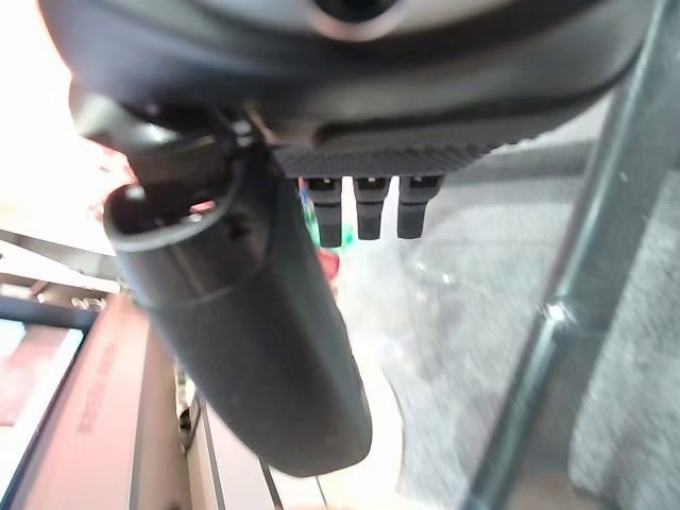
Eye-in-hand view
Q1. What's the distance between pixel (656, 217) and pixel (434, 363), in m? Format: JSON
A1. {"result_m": 0.222}

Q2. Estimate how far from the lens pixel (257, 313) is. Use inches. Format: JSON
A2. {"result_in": 2.4}

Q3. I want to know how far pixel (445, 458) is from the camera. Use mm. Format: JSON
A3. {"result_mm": 304}

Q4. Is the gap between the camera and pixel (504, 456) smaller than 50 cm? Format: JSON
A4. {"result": true}

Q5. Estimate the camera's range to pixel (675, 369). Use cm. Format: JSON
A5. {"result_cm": 19.3}

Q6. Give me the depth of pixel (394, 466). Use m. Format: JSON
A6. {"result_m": 0.338}

